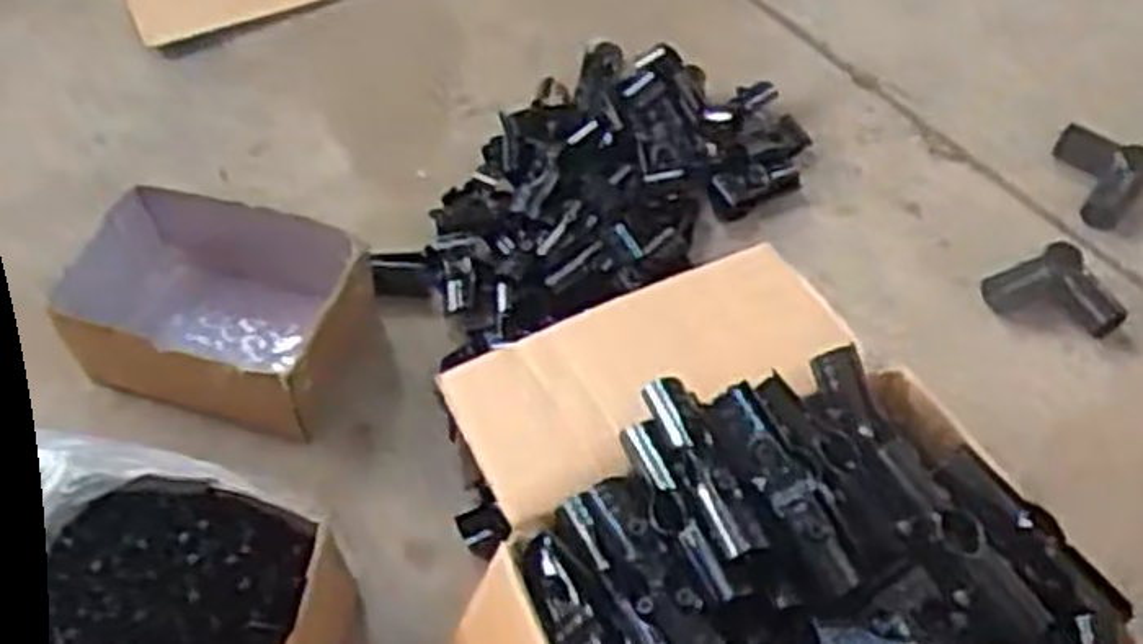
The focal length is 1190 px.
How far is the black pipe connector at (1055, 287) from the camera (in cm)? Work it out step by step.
Opposite edges: (985, 302), (1120, 302)
Real span ≈ 10.8 cm
Span in pixels = 1120 - 985 = 135 px
Distance from the camera = focal length * real span / span in pixels = 1190 * 10.8 / 135 = 95.2 cm
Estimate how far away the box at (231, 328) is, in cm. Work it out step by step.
Opposite edges: (68, 264), (360, 349)
Real span ≈ 23.9 cm
Span in pixels = sqrt((360 - 68)^2 + (349 - 264)^2) = 304 px
Distance from the camera = focal length * real span / span in pixels = 1190 * 23.9 / 304 = 93.6 cm
